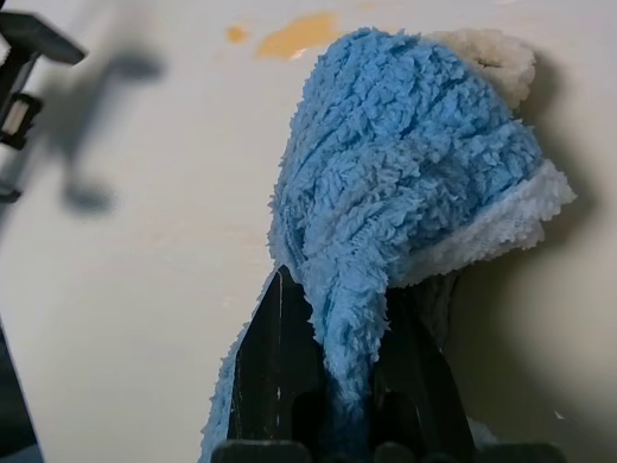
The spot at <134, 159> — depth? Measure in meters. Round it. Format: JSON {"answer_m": 0.25}
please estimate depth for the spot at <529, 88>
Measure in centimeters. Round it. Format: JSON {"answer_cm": 13}
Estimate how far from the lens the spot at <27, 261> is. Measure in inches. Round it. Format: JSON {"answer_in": 12}
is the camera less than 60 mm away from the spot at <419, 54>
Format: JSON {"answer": false}
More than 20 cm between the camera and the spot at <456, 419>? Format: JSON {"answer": false}
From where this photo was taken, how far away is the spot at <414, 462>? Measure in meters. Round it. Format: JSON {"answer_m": 0.06}
